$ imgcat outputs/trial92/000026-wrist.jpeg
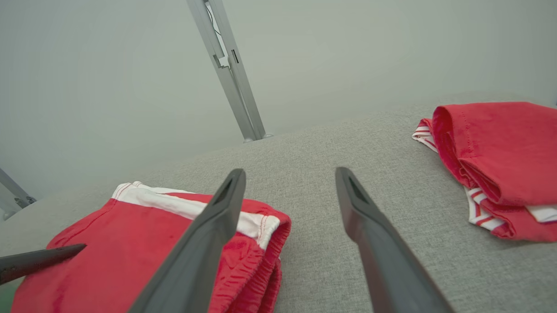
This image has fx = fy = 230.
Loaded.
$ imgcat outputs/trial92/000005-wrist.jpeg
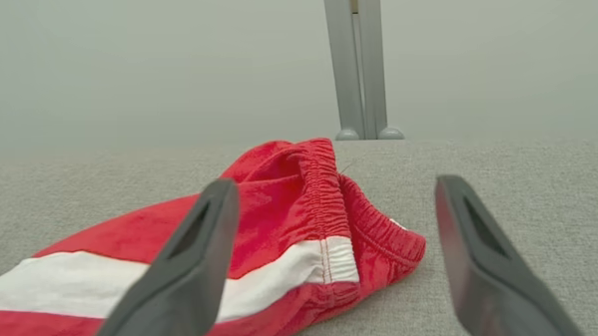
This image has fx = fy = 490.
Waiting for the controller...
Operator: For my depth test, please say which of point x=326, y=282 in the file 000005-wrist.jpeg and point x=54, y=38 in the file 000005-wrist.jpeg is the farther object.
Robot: point x=54, y=38 in the file 000005-wrist.jpeg
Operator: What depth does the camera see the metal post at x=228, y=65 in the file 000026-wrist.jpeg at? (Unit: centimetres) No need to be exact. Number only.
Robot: 63
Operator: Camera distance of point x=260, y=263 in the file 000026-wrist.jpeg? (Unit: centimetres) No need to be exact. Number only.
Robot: 16
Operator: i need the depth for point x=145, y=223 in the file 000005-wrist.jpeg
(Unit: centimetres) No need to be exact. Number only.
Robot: 26
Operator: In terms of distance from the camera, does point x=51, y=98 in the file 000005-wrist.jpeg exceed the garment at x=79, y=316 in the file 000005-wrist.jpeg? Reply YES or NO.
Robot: YES
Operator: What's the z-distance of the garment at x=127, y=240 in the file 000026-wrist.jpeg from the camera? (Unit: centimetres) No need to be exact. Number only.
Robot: 25
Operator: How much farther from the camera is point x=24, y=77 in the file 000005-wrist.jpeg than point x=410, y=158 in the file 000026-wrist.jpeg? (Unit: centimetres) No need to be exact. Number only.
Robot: 62
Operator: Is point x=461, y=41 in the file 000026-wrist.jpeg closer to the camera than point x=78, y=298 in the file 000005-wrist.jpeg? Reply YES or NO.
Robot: NO
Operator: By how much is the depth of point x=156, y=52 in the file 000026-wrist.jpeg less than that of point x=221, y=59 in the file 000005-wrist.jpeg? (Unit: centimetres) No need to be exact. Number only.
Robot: 16
